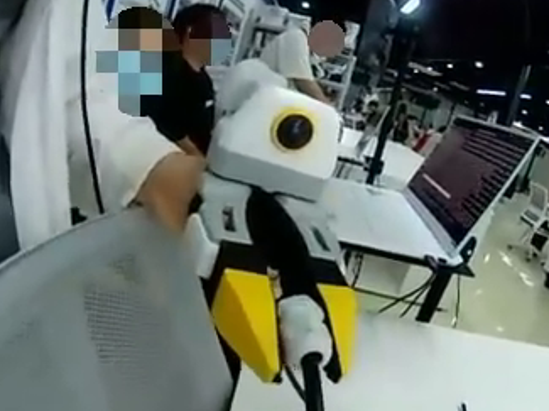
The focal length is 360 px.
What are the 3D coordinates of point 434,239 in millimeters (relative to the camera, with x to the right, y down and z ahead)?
(283, 54, 584)

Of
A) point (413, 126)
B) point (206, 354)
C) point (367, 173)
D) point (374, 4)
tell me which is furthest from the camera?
point (413, 126)

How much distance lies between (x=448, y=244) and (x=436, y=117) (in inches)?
182.33

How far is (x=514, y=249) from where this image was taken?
3880mm

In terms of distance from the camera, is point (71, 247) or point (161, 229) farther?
point (161, 229)

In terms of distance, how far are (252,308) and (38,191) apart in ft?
0.637

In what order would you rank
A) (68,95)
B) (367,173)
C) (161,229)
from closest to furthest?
(68,95) < (161,229) < (367,173)

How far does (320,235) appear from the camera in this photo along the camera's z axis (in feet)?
0.651

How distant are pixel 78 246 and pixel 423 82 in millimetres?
5350

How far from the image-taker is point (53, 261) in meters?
0.203

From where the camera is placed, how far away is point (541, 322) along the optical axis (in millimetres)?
2210

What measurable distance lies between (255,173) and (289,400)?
30.3cm

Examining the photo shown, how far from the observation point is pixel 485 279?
277.0 cm

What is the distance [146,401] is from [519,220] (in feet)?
16.675

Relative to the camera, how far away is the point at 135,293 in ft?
0.898

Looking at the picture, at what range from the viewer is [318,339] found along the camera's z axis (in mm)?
136

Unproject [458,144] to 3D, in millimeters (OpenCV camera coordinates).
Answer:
(381, -142, 676)

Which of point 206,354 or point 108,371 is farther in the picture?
point 206,354

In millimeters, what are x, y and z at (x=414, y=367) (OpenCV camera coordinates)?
(213, 245, 473)

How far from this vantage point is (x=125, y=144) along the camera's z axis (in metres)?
0.287

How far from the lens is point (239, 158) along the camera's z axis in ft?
0.690

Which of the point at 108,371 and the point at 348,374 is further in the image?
the point at 348,374

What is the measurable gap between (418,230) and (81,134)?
1.804 feet
